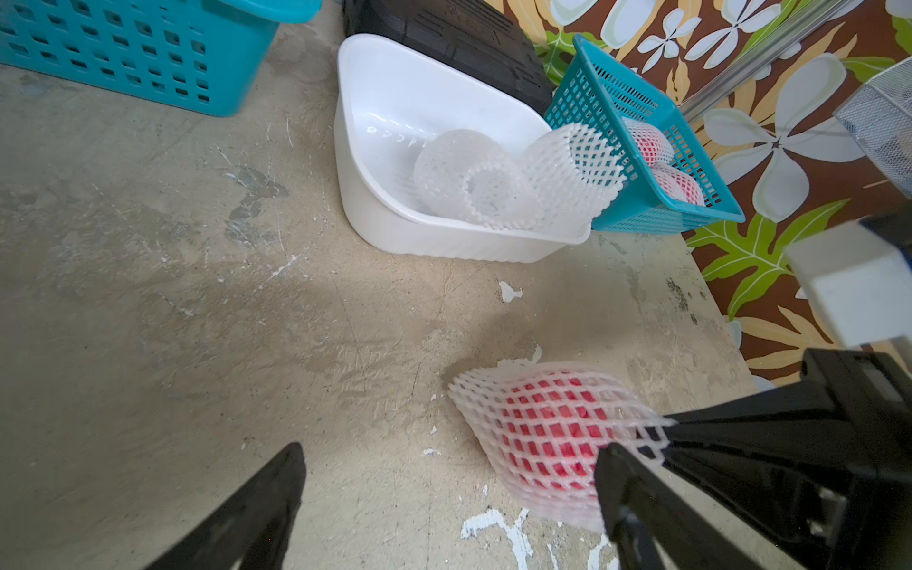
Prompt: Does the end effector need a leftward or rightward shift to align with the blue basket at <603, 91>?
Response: right

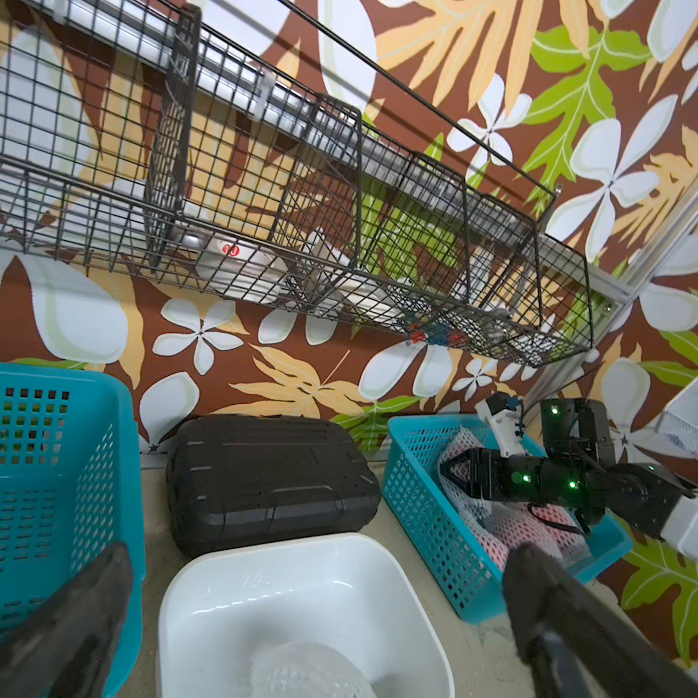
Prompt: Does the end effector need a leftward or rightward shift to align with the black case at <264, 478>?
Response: left

